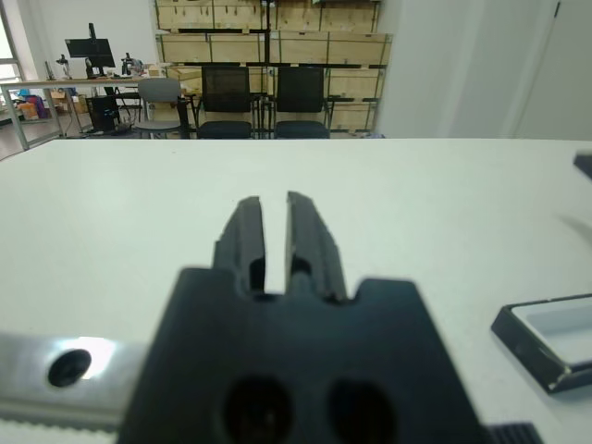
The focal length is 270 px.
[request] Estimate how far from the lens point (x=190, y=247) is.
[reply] Point (x=190, y=247) sits about 273mm away.
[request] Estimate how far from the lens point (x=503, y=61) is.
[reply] Point (x=503, y=61) sits about 2298mm away.
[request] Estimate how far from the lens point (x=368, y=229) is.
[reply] Point (x=368, y=229) sits about 303mm away.
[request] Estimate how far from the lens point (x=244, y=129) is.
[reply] Point (x=244, y=129) sits about 2168mm away.
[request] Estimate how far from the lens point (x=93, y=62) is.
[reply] Point (x=93, y=62) sits about 2764mm away.
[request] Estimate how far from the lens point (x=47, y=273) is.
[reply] Point (x=47, y=273) sits about 239mm away.
